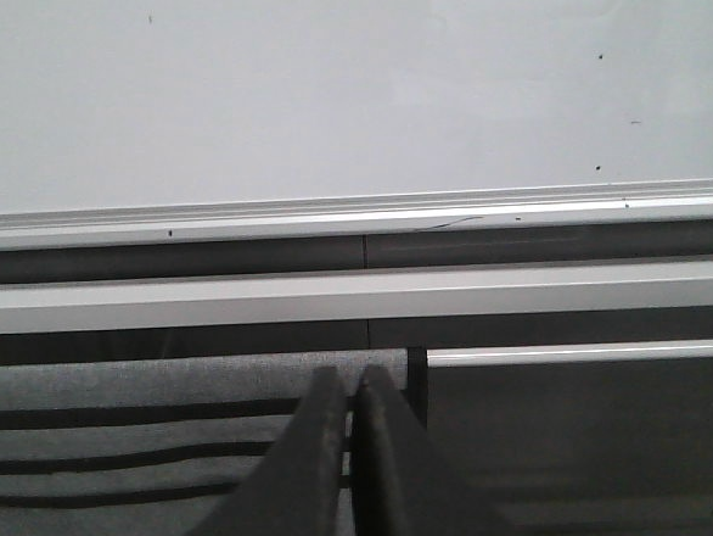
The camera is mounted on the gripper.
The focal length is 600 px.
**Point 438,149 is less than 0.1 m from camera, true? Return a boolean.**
false

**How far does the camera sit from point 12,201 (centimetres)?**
29 cm

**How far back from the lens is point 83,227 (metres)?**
0.29 m

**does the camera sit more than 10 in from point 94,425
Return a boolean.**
true

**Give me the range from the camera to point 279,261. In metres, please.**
0.32 m

